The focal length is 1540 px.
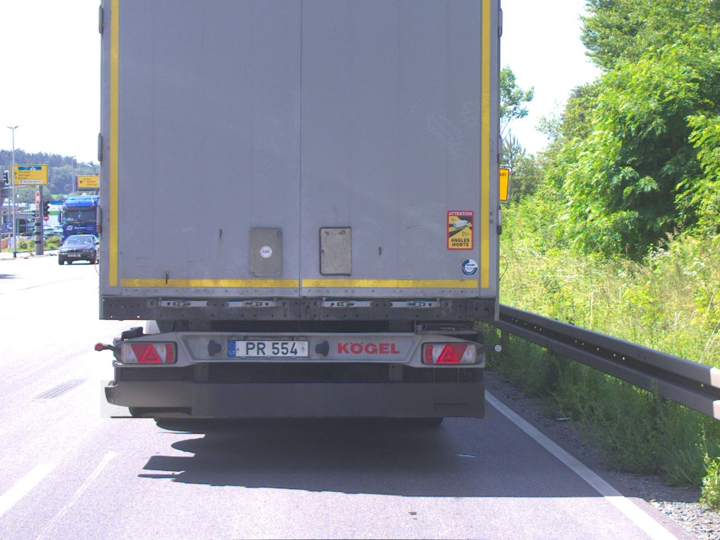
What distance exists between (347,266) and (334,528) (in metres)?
2.13

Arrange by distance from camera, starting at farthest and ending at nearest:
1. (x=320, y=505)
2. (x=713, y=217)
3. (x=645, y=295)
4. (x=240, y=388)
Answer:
(x=713, y=217) > (x=645, y=295) > (x=240, y=388) > (x=320, y=505)

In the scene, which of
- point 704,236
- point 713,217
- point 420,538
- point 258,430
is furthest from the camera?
point 713,217

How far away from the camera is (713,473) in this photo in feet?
31.9

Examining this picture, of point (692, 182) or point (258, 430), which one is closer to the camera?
point (258, 430)

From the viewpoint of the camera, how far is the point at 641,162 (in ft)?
95.7

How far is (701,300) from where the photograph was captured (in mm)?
20766

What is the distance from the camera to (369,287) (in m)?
9.65

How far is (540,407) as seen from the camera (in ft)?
48.1

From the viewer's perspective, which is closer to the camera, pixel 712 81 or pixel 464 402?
pixel 464 402

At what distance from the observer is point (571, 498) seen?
9.33 m

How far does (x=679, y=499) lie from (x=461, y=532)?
6.19 feet

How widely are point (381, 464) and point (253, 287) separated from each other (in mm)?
1500

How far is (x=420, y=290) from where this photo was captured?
31.9 ft

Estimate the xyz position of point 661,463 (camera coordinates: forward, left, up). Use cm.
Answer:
(1030, -201, -128)

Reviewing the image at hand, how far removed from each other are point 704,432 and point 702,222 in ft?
64.1

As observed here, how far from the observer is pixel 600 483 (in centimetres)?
988

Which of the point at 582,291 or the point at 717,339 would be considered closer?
the point at 717,339

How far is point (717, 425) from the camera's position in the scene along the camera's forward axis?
10.7 m

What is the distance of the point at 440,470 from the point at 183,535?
262 cm

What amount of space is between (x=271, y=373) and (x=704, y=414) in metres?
3.00

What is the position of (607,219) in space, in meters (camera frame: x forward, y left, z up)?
(33.97, -5.44, 1.11)

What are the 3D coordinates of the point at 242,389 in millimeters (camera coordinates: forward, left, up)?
(10734, 820, -829)
